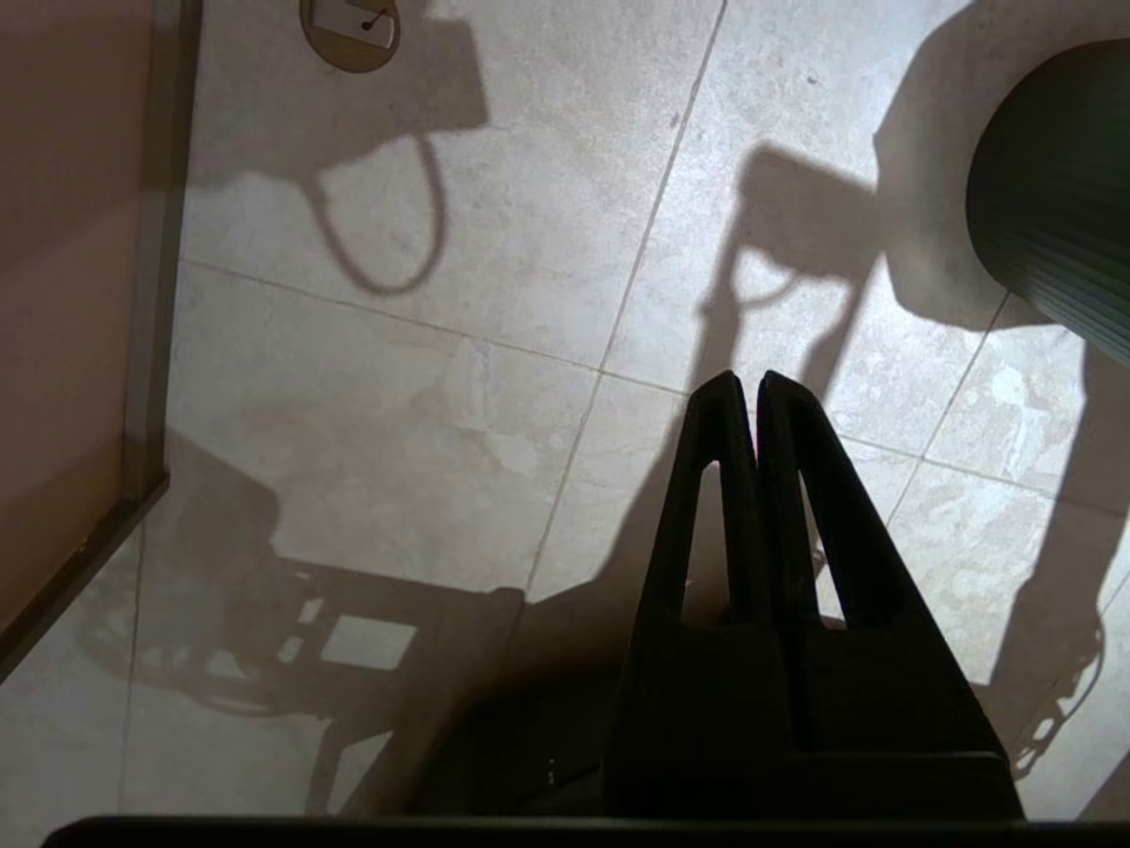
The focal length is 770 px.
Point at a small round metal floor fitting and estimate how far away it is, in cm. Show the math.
Position in the image: (359, 39)
Endpoints: (305, 36), (399, 36)
Size in the image = 399 - 305 = 94 px
Real size ≈ 5.7 cm
Depth = focal length * real size / size in the image = 770 * 5.7 / 94 = 46.7 cm
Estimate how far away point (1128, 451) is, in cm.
73.1
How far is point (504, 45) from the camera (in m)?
0.501
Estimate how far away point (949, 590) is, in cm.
77.1
